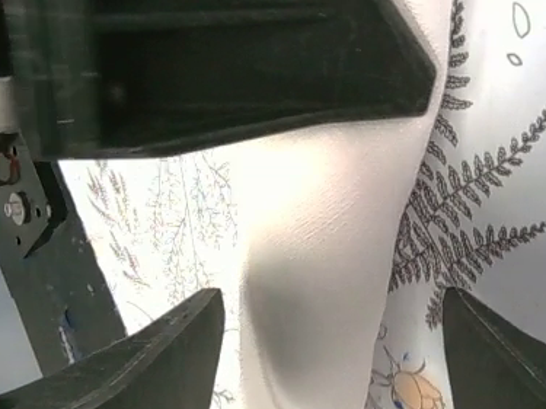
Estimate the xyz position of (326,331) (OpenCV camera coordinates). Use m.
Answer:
(0.015, 0.035, 0.157)

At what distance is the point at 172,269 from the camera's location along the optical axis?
10.19 inches

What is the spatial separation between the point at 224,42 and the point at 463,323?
74 mm

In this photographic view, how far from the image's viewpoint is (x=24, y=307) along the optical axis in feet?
1.293

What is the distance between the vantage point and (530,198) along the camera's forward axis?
138mm

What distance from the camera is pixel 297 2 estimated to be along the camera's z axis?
0.358 feet

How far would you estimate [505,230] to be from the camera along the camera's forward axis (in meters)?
0.144

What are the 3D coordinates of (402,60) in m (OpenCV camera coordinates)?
(0.028, -0.031, 0.124)

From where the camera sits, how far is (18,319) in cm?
40.4

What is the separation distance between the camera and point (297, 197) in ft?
0.485

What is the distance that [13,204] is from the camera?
0.358 metres

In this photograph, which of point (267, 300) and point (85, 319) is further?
point (85, 319)

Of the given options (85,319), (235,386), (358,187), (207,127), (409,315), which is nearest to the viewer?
(207,127)

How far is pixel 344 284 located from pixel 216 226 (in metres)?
0.092

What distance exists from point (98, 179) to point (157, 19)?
207 mm

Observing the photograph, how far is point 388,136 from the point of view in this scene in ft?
0.451

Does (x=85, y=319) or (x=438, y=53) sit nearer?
(x=438, y=53)

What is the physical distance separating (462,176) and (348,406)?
7.7 centimetres

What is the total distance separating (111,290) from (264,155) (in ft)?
0.583

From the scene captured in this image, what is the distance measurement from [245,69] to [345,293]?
2.69 inches

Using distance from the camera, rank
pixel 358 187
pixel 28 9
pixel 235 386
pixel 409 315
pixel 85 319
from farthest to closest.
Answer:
pixel 85 319 > pixel 235 386 > pixel 409 315 > pixel 358 187 > pixel 28 9

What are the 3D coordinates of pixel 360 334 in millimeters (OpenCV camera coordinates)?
(25, 36, 158)
